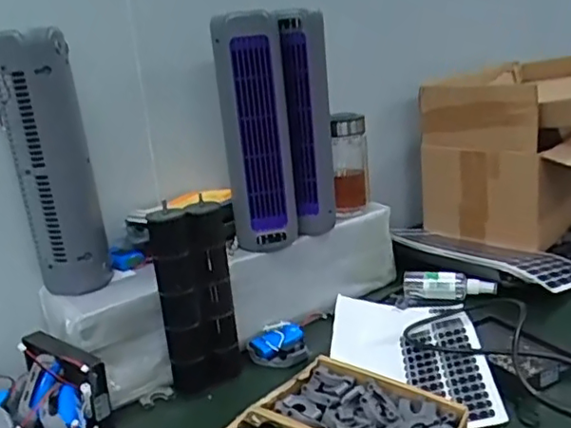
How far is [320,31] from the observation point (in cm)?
75.5

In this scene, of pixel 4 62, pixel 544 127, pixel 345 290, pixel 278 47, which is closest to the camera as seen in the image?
pixel 4 62

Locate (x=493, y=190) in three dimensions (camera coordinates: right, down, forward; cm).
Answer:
(37.0, -4.2, 105.8)

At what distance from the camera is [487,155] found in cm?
102.3

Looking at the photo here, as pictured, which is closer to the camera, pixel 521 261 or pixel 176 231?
pixel 176 231

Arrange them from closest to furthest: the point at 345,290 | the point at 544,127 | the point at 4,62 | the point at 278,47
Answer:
the point at 4,62, the point at 278,47, the point at 345,290, the point at 544,127

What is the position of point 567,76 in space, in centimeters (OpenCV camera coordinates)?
(73.0, -35.6, 153.6)

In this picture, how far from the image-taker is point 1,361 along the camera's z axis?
75.6 centimetres

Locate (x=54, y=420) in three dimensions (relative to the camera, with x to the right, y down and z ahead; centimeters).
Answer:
(-21.8, 19.5, 56.5)

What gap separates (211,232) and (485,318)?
376 millimetres

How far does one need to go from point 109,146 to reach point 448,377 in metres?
0.554

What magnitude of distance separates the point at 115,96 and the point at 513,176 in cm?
67.2

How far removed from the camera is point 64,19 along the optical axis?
0.808 m

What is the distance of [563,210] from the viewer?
1.122 m

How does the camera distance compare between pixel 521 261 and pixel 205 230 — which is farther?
pixel 521 261

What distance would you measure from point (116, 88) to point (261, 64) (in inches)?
8.65

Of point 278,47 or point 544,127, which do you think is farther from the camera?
point 544,127

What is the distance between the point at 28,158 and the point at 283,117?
30.5cm

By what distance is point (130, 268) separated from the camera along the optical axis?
76.1cm

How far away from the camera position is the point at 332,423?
0.539 meters

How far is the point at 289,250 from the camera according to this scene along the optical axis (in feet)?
2.714

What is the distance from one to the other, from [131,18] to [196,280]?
363 millimetres

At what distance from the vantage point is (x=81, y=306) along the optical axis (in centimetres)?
67.9
